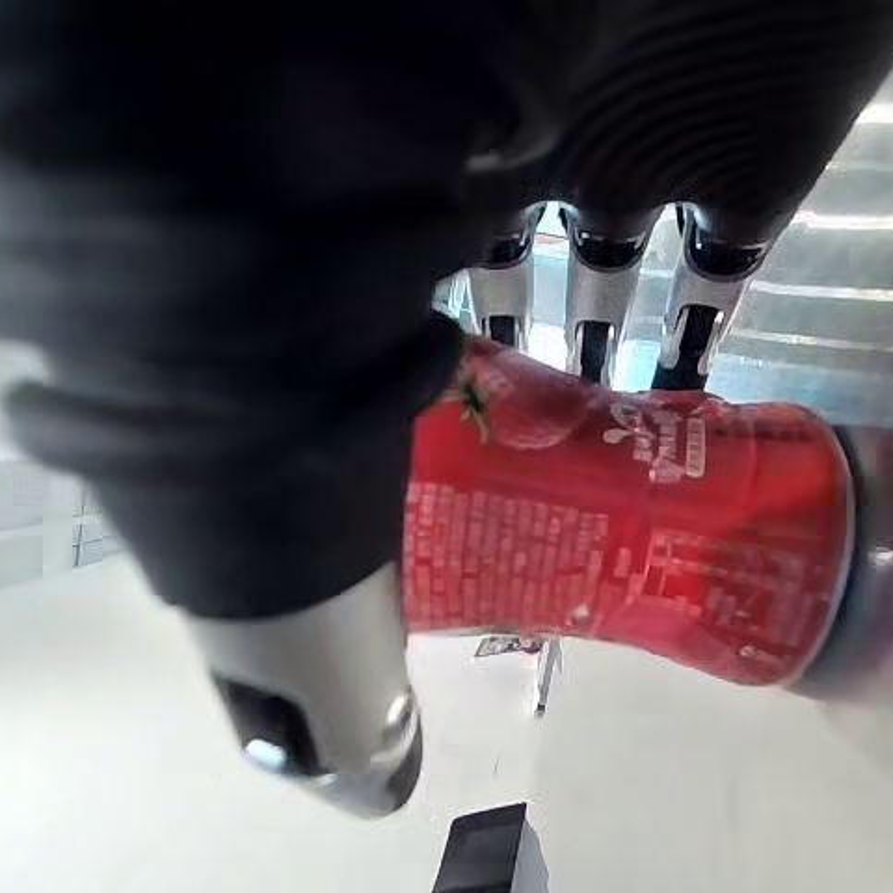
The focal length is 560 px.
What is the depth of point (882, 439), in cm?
16.2
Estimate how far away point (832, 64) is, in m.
0.065
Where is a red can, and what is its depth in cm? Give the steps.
Location: (674, 525)
Endpoints: (608, 640), (648, 394)
Apparent span = sqrt((648 - 608)**2 + (640 - 394)**2) = 249 px
Actual span ~ 6.1 cm
Depth = focal length * actual span / apparent span = 560 * 6.1 / 249 = 13.7 cm
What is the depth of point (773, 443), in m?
0.136
